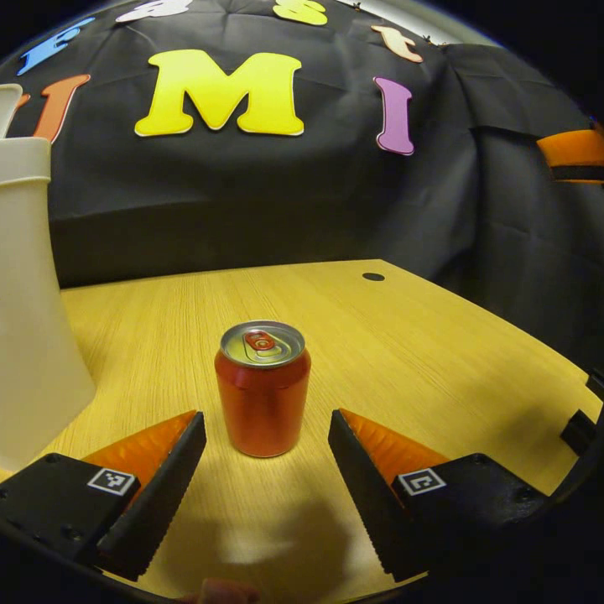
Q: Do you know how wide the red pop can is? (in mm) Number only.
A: 53
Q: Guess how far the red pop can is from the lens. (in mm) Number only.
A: 148
